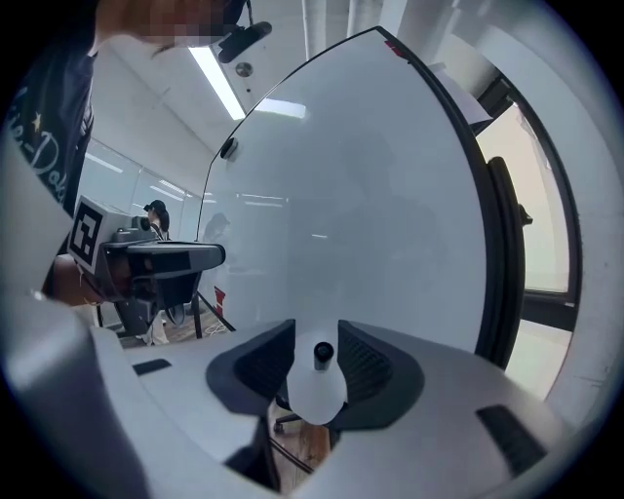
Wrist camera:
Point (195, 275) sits 14.8 centimeters from the camera.
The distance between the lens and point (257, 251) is 31.6 centimeters.
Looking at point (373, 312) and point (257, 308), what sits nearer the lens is point (373, 312).
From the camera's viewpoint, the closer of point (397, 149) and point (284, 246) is point (397, 149).
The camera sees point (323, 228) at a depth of 21.0 centimeters.
